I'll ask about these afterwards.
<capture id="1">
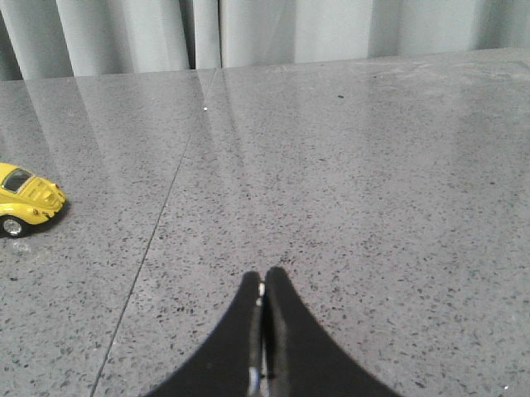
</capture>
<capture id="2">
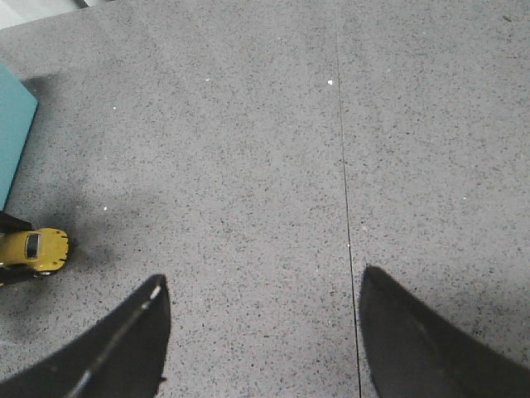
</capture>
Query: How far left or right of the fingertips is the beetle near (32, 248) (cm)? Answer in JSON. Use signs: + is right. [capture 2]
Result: {"right_cm": -22.8}
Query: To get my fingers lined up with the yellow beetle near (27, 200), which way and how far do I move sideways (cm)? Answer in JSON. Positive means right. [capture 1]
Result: {"right_cm": -15.8}
